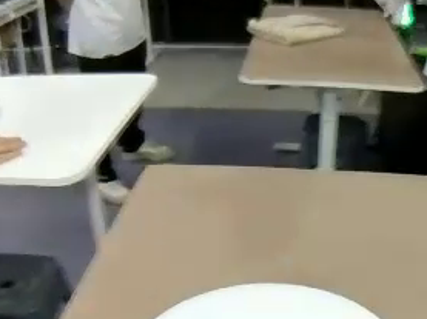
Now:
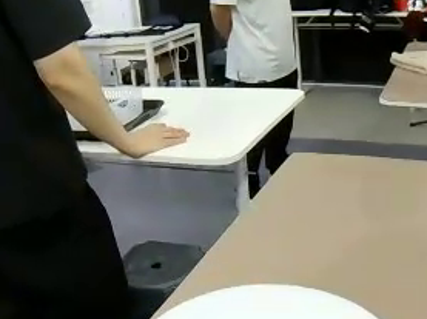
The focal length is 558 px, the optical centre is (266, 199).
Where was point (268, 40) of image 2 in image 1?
[113, 10]
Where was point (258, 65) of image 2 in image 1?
[102, 38]
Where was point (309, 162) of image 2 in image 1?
[171, 176]
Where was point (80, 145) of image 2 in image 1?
out of view
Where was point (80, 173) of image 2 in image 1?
out of view
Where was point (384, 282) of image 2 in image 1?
out of view
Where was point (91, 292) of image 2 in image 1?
out of view
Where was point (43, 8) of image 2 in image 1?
out of view
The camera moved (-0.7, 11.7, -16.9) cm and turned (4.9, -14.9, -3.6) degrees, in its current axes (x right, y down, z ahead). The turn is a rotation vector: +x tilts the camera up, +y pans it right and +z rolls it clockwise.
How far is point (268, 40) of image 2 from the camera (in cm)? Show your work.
Same point in image 1: (113, 10)
Lens distortion: too large to triangulate
Estimated depth: about 254.0 cm
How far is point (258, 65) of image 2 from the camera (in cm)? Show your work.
Same point in image 1: (102, 38)
Lens distortion: too large to triangulate
Estimated depth: about 257.3 cm
